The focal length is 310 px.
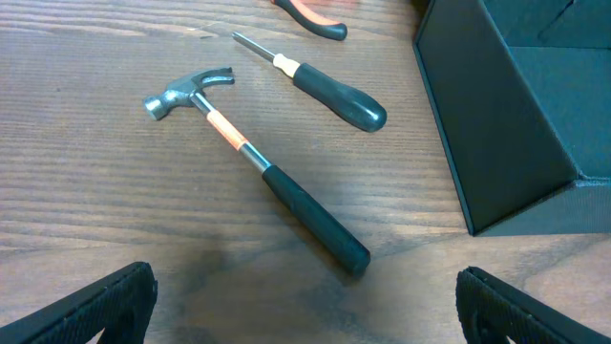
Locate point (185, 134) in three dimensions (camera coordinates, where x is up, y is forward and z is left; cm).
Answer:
(2.7, 21.4, 8.4)

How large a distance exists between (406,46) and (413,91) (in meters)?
0.054

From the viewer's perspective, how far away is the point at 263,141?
0.216 m

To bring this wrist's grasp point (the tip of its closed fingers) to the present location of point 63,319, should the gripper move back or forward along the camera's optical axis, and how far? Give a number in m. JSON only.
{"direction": "back", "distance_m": 0.034}

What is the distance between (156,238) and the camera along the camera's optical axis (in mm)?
178

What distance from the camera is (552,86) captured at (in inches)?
10.28

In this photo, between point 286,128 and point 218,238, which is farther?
point 286,128

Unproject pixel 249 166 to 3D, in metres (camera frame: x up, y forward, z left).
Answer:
(0.004, 0.205, 0.039)

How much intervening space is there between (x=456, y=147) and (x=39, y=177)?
0.271 meters

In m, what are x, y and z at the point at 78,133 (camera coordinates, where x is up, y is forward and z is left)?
(0.027, 0.208, 0.155)

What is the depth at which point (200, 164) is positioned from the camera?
0.203 metres

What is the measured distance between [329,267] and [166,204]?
0.105 metres

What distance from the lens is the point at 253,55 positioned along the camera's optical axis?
256 mm

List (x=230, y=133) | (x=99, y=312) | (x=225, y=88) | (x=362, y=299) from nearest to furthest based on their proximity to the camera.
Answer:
(x=99, y=312) → (x=362, y=299) → (x=230, y=133) → (x=225, y=88)

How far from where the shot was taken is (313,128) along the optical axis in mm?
224

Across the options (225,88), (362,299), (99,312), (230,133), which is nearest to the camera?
(99,312)

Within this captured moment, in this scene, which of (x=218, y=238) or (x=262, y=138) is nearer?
(x=218, y=238)

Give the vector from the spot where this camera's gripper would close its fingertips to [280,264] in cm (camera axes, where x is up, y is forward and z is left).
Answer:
(-1.8, 8.1, 1.5)

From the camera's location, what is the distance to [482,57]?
0.624 ft

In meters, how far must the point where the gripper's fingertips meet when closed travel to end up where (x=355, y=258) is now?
0.081

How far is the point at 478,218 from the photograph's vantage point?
0.189m

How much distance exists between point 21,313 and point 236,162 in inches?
5.28

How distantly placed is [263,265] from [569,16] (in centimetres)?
31.4

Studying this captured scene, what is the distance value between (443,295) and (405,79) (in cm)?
16.8

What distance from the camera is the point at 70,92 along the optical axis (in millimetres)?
224

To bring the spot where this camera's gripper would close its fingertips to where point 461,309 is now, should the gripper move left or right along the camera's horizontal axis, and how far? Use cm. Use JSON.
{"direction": "right", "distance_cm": 4.8}
